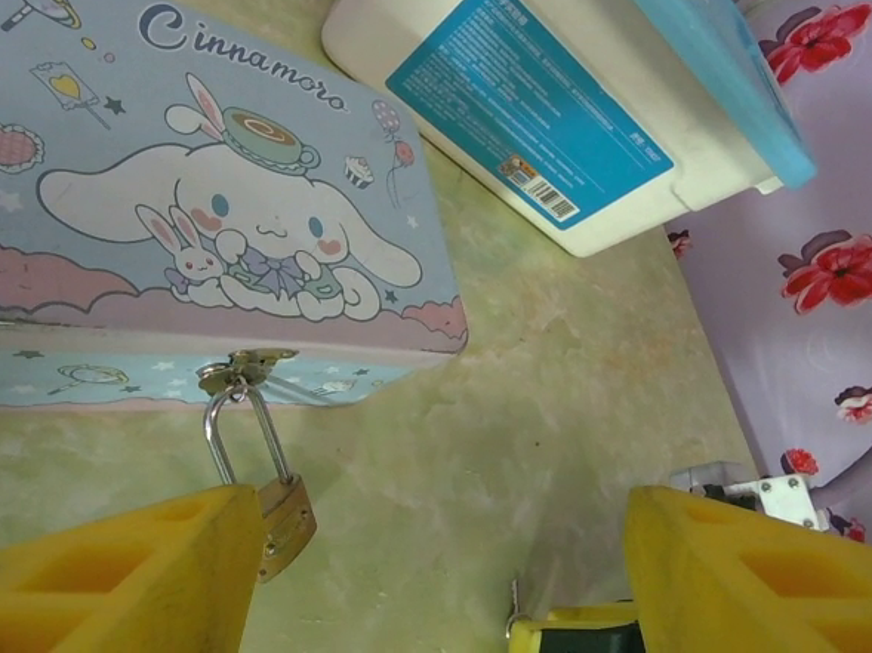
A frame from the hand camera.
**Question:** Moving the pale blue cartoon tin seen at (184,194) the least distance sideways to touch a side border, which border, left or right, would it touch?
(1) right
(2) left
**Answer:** 2

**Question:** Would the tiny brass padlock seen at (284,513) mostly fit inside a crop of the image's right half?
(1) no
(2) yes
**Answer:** 1

